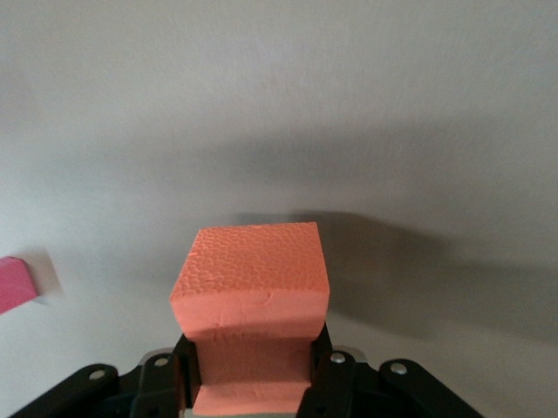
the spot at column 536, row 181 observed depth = 0.151 m.
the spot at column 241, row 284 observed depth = 0.126 m.
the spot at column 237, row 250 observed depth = 0.145 m.
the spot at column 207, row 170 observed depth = 0.233 m.
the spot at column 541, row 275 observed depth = 0.160 m.
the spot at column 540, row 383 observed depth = 0.175 m.
